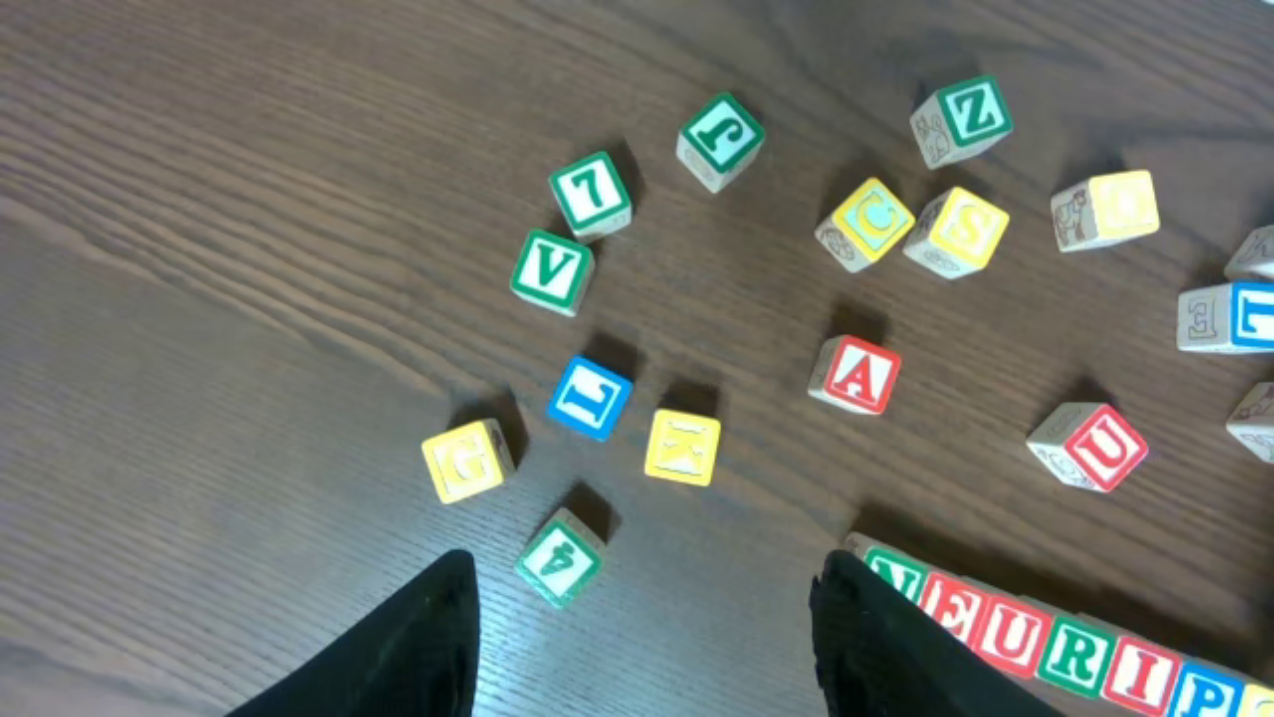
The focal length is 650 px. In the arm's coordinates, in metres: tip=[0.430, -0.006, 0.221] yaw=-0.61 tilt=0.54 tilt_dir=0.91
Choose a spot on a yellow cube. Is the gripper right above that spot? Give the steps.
Yellow cube: pixel (679, 451)
Where the gripper would land: (625, 463)
Error right in the image ≈ 0.024 m
Error up in the image ≈ 0.008 m
Image right, in the arm's axes = (cos(yaw), sin(yaw)) = (cos(-0.61), sin(-0.61)) = (0.820, -0.573)
Image up, in the arm's axes = (-sin(yaw), cos(yaw)) = (0.573, 0.820)
Move = error right · image right + error up · image up = 0.024 · (0.820, -0.573) + 0.008 · (0.573, 0.820) = (0.024, -0.007) m
New position = tip + move = (0.430, -0.006) + (0.024, -0.007) = (0.454, -0.013) m
Length of the move = √(0.024² + (-0.007)²) = 0.025 m
Lined up (within 0.02 m)? 0.025 ≥ 0.02, so no
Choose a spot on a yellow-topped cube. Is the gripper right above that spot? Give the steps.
Yellow-topped cube: pixel (868, 222)
Where the gripper would land: (625, 463)
Error right in the image ≈ 0.111 m
Error up in the image ≈ 0.114 m
Image right, in the arm's axes = (cos(yaw), sin(yaw)) = (cos(-0.61), sin(-0.61)) = (0.820, -0.573)
Image up, in the arm's axes = (-sin(yaw), cos(yaw)) = (0.573, 0.820)
Move = error right · image right + error up · image up = 0.111 · (0.820, -0.573) + 0.114 · (0.573, 0.820) = (0.156, 0.030) m
New position = tip + move = (0.430, -0.006) + (0.156, 0.030) = (0.586, 0.024) m
Length of the move = √(0.156² + 0.030²) = 0.159 m
Lined up (within 0.02 m)? 0.159 ≥ 0.02, so no
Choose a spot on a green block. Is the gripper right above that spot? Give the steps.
Green block: pixel (1081, 646)
Where the gripper would land: (625, 463)
Error right in the image ≈ 0.207 m
Error up in the image ≈ -0.078 m
Image right, in the arm's axes = (cos(yaw), sin(yaw)) = (cos(-0.61), sin(-0.61)) = (0.820, -0.573)
Image up, in the arm's axes = (-sin(yaw), cos(yaw)) = (0.573, 0.820)
Move = error right · image right + error up · image up = 0.207 · (0.820, -0.573) + (-0.078) · (0.573, 0.820) = (0.125, -0.183) m
New position = tip + move = (0.430, -0.006) + (0.125, -0.183) = (0.555, -0.189) m
Length of the move = √(0.125² + (-0.183)²) = 0.222 m
Lined up (within 0.02 m)? 0.222 ≥ 0.02, so no
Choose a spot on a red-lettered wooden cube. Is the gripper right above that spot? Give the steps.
Red-lettered wooden cube: pixel (856, 369)
Where the gripper would land: (625, 463)
Error right in the image ≈ 0.104 m
Error up in the image ≈ 0.046 m
Image right, in the arm's axes = (cos(yaw), sin(yaw)) = (cos(-0.61), sin(-0.61)) = (0.820, -0.573)
Image up, in the arm's axes = (-sin(yaw), cos(yaw)) = (0.573, 0.820)
Move = error right · image right + error up · image up = 0.104 · (0.820, -0.573) + 0.046 · (0.573, 0.820) = (0.112, -0.022) m
New position = tip + move = (0.430, -0.006) + (0.112, -0.022) = (0.542, -0.028) m
Length of the move = √(0.112² + (-0.022)²) = 0.114 m
Lined up (within 0.02 m)? 0.114 ≥ 0.02, so no
